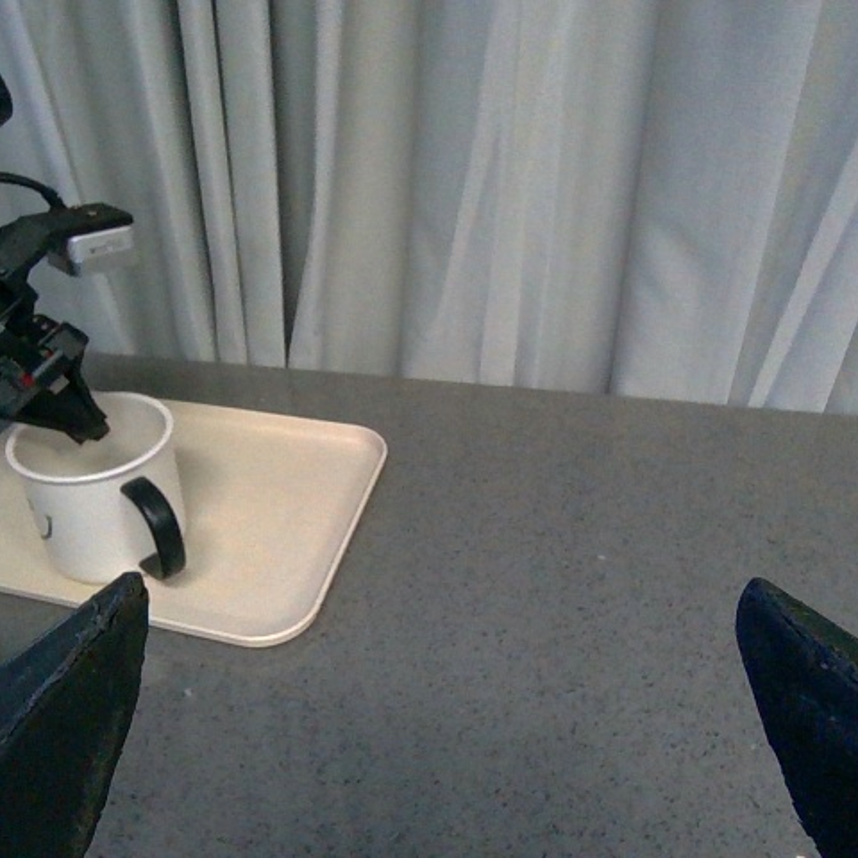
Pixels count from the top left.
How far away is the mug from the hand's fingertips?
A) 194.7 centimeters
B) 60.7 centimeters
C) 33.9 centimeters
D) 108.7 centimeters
C
